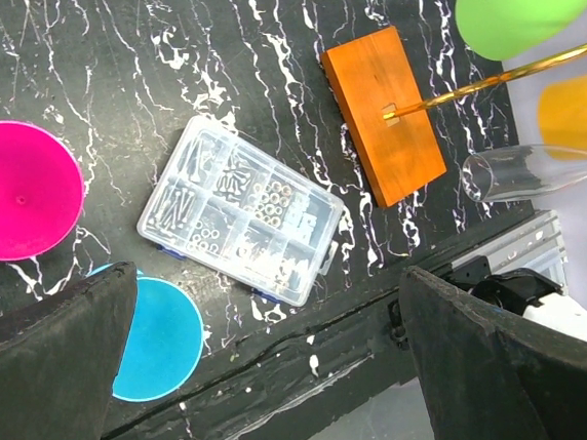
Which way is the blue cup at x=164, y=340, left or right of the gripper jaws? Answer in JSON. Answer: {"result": "left"}
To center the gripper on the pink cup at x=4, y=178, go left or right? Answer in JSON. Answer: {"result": "left"}
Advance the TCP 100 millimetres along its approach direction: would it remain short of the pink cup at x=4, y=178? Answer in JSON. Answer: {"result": true}
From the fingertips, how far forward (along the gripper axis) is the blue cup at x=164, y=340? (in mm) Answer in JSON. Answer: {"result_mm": 68}
